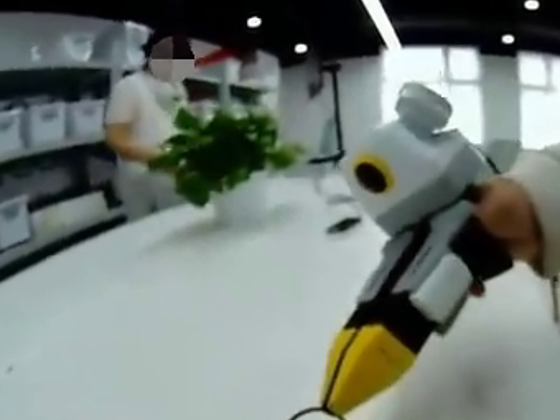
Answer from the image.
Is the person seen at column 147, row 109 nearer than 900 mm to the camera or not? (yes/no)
no
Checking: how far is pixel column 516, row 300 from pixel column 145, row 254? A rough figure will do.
690 mm or so.
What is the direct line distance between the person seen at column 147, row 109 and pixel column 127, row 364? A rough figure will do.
About 1368 mm.
